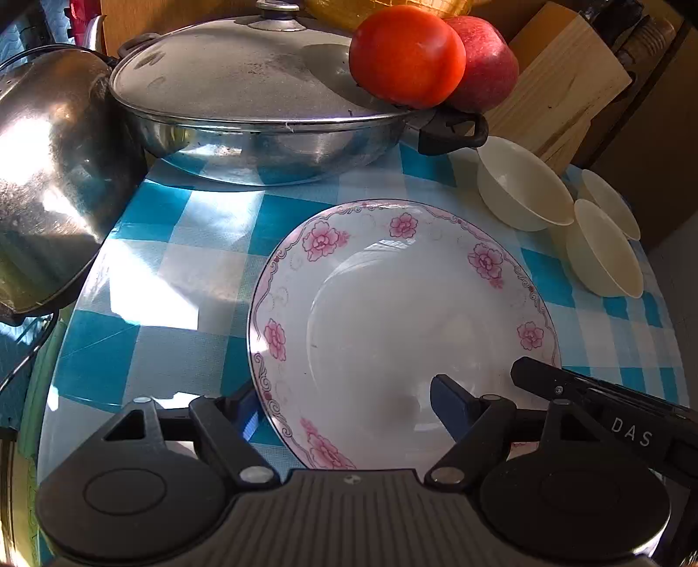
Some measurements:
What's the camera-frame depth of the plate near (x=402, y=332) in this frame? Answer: 18 centimeters
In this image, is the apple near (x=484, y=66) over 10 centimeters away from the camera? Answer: yes
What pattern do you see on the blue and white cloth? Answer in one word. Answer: Checkered
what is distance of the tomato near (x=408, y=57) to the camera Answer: 13 centimeters
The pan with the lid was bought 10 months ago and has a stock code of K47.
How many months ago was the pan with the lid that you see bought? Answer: The pan with the lid was bought 10 months ago.
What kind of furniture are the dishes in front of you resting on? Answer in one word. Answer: Table
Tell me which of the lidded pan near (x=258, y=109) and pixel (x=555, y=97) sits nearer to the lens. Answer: the lidded pan near (x=258, y=109)
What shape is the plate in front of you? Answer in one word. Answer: Round
